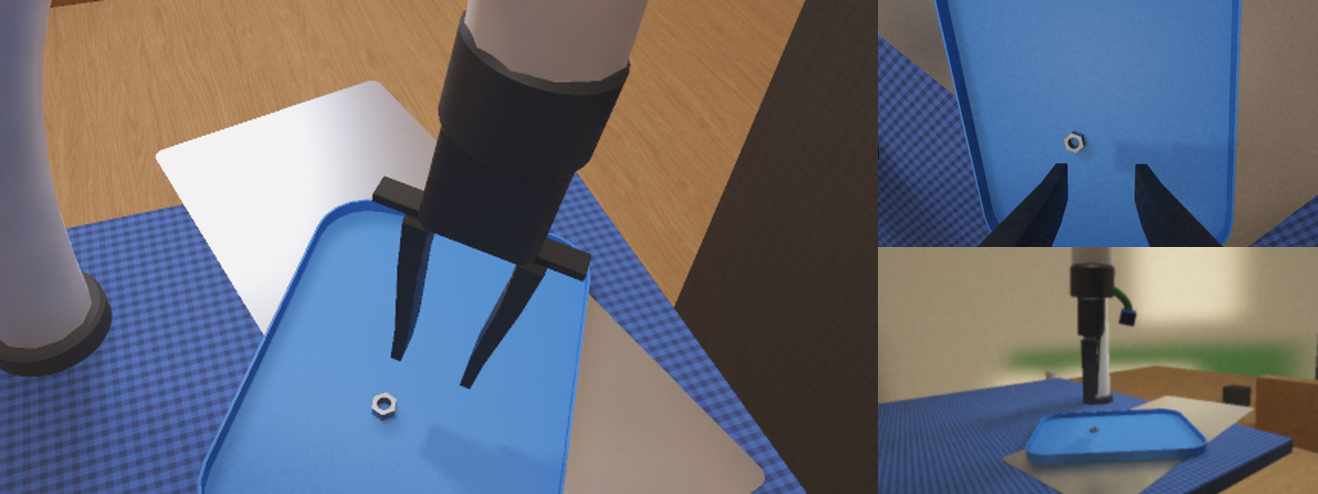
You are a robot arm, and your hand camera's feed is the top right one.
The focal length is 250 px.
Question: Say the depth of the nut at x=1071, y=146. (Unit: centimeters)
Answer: That's 22.3 centimeters.

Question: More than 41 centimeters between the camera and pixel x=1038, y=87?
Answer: nope

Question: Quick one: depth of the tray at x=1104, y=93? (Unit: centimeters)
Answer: The tray at x=1104, y=93 sits about 21.2 centimeters away.

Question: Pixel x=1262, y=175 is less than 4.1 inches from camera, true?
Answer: nope

